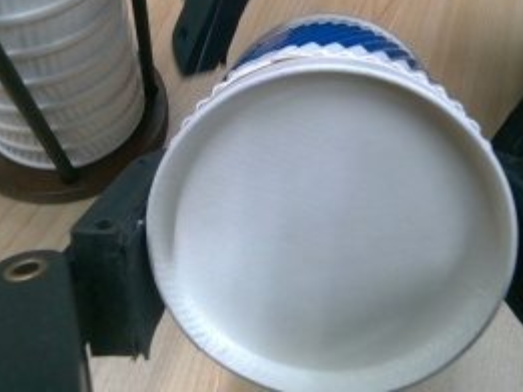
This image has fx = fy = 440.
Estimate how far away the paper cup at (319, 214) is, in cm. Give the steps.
True size ≈ 6.1 cm
Edge pixels: (205, 100), (458, 353)
Size in pixels = √((458 - 205)² + (353 - 100)²) = 358 px
Depth = focal length × true size / size in pixels = 440 × 6.1 / 358 = 7.5 cm
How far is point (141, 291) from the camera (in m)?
0.07
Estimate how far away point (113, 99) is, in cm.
19.6
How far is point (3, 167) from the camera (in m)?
0.21
